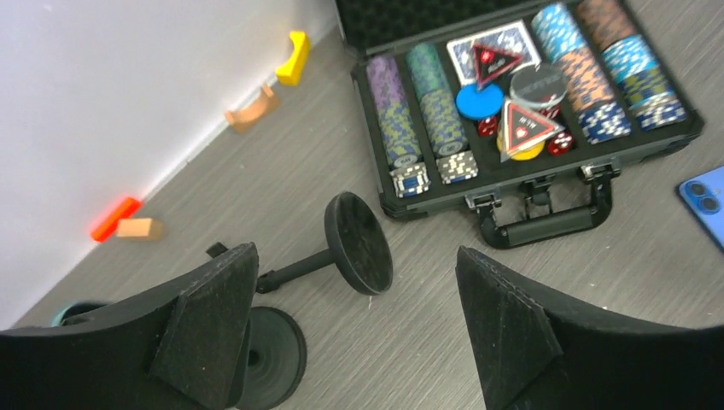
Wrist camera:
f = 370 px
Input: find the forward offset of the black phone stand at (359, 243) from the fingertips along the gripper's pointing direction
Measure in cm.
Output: Still 13.0 centimeters.
